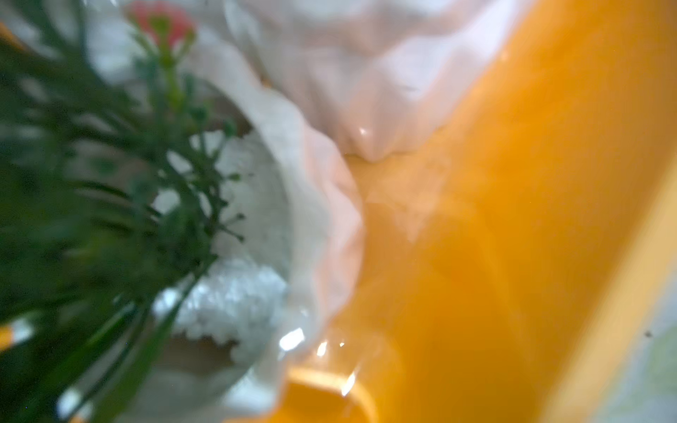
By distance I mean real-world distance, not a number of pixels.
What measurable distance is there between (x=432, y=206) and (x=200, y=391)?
0.11m

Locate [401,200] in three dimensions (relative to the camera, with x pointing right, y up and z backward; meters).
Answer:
(0.034, 0.009, -0.116)

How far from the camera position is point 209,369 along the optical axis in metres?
0.07

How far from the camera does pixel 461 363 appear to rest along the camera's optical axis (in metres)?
0.09

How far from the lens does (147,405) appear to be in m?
0.06

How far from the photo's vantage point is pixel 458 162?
111 millimetres

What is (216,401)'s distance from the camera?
0.192ft

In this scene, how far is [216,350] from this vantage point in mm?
77

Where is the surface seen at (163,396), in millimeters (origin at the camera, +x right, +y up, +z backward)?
(-47, -45, -65)

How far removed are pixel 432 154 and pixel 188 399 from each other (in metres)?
0.12

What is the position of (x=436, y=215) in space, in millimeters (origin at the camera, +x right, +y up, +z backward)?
(50, 2, -113)

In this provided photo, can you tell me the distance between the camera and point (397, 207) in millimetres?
117

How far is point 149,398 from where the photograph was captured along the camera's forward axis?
64 millimetres

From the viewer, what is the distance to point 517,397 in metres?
0.09
